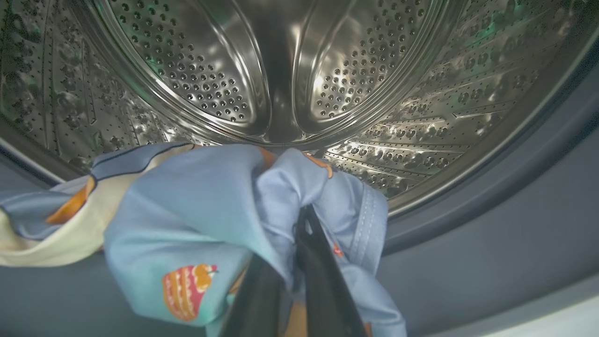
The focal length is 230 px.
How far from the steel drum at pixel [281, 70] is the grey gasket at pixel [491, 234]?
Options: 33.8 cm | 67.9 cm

33.8 cm

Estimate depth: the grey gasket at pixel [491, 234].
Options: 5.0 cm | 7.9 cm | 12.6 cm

12.6 cm

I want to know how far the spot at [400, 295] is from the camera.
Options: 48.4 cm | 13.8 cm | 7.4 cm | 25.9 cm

13.8 cm

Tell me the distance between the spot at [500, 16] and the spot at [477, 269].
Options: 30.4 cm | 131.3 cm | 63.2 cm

30.4 cm

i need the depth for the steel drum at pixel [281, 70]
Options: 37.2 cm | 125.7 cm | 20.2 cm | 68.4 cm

37.2 cm

